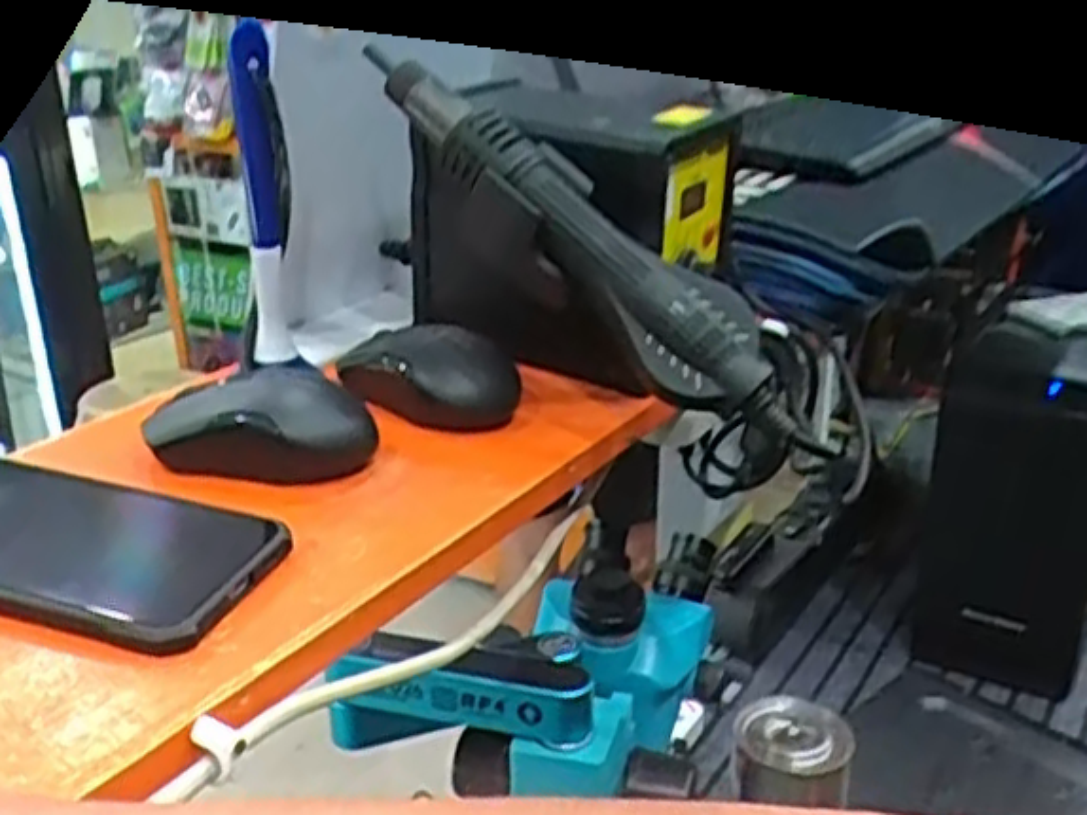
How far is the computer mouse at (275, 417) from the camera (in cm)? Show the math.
Edges: (141, 429), (377, 429)
Physical size: about 10.8 cm
Apparent size = 377 - 141 = 236 px
Focal length: about 1120 px
Depth = focal length * physical size / apparent size = 1120 * 10.8 / 236 = 51.3 cm
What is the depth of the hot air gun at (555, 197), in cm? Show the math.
Edges: (365, 47), (751, 396)
Physical size: about 25.7 cm
Apparent size = sqrt((751 - 365)^2 + (396 - 47)^2) = 520 px
Depth = focal length * physical size / apparent size = 1120 * 25.7 / 520 = 55.4 cm
